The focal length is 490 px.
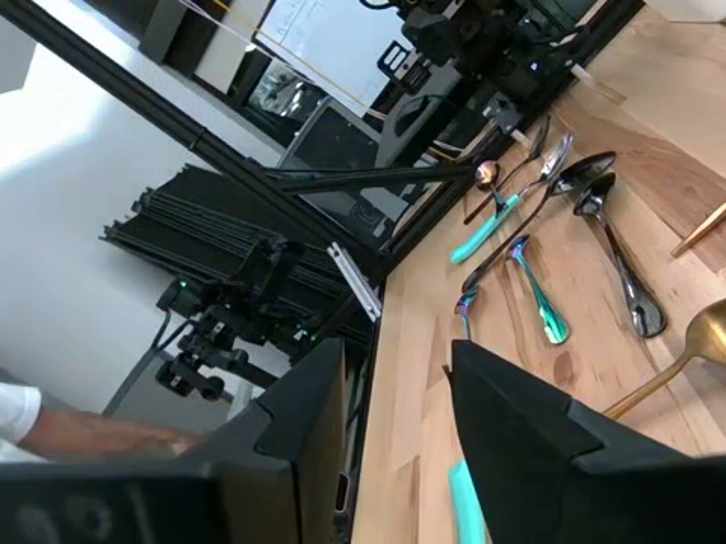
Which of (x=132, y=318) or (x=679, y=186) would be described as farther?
(x=132, y=318)

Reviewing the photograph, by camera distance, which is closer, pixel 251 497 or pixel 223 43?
pixel 251 497

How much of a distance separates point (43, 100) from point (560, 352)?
3.75 m

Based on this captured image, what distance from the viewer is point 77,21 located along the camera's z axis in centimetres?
332.8

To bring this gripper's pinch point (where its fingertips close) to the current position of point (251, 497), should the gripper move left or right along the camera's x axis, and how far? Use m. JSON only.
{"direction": "left", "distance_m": 0.019}

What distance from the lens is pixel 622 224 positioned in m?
0.39

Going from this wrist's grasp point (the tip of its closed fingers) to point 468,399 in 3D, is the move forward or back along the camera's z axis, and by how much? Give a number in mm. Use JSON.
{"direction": "back", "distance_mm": 18}

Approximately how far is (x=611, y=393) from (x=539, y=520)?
26.8 cm

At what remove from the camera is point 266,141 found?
150.59 inches

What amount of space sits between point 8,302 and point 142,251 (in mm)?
771

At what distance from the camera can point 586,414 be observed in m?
0.07

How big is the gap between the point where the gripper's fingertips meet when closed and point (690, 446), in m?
0.21

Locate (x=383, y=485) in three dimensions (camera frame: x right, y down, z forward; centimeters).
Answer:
(1.9, 19.8, 45.2)

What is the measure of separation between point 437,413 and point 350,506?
0.13 metres

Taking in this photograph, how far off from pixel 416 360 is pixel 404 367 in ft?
0.08

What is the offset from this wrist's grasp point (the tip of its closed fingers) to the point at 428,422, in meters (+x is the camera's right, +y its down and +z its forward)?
(0.051, 0.121, 0.344)

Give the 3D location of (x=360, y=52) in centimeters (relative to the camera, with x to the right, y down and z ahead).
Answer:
(-1.7, -143.7, 319.1)

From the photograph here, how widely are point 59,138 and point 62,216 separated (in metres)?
0.57

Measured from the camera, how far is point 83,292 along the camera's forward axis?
284.4cm

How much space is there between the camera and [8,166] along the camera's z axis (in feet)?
9.30

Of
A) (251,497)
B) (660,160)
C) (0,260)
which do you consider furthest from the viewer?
(0,260)

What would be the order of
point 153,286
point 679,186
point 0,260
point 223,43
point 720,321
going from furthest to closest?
point 223,43 > point 153,286 > point 0,260 > point 679,186 > point 720,321

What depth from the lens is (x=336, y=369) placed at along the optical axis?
8.8 cm

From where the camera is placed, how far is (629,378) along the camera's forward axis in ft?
0.96

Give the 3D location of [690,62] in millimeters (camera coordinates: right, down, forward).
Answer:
(295, -189, 441)

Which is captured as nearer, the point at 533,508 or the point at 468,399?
the point at 533,508

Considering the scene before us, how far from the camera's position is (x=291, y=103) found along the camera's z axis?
12.353ft
